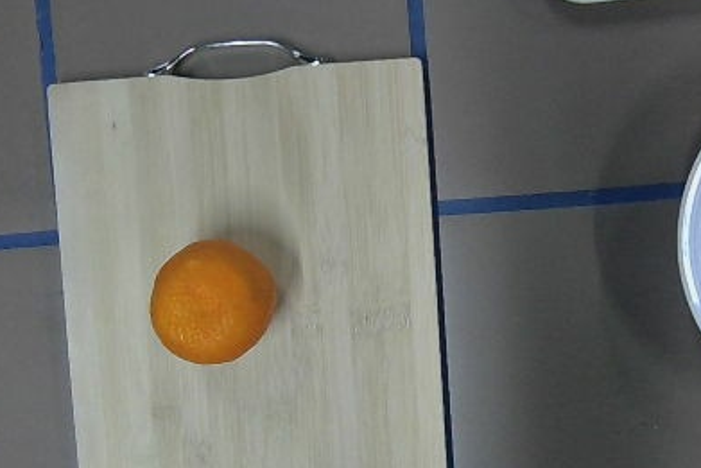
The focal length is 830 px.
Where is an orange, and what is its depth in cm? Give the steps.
Pixel: (216, 294)
Endpoints: (183, 358), (239, 246)
Size in pixels = √((239 − 183)² + (358 − 246)²) = 125 px
Actual size ≈ 7.2 cm
Distance = focal length × actual size ÷ size in pixels = 830 × 7.2 ÷ 125 = 47.8 cm
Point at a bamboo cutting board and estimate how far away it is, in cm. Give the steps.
Pixel: (298, 449)
Endpoints: (69, 343), (436, 318)
Size in pixels = √((436 − 69)² + (343 − 318)²) = 368 px
Actual size ≈ 24.2 cm
Distance = focal length × actual size ÷ size in pixels = 830 × 24.2 ÷ 368 = 54.6 cm
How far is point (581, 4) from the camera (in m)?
0.515
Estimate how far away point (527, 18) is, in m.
0.518
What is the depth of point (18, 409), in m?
0.565
